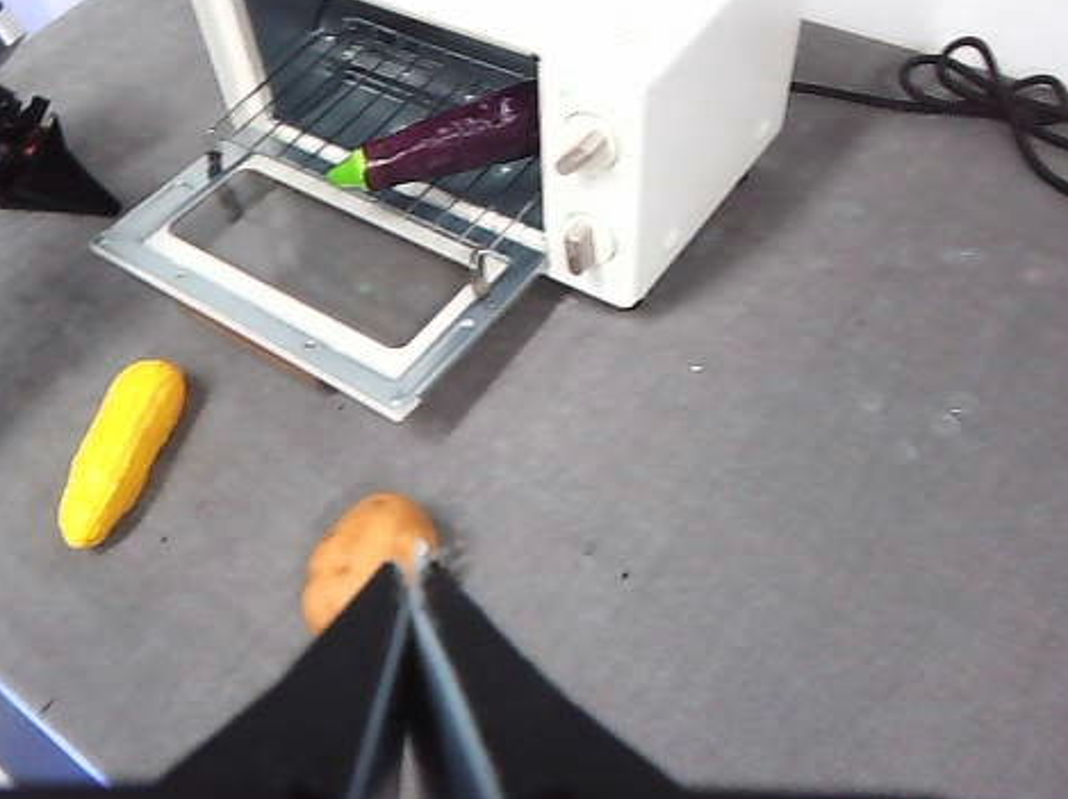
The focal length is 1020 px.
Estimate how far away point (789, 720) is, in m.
0.519
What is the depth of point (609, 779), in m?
0.080
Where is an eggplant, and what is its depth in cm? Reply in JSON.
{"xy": [447, 139], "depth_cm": 65.1}
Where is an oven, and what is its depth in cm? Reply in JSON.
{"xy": [625, 7], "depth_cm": 55.7}
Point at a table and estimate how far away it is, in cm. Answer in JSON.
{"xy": [852, 415], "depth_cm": 62.1}
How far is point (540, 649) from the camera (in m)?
0.558
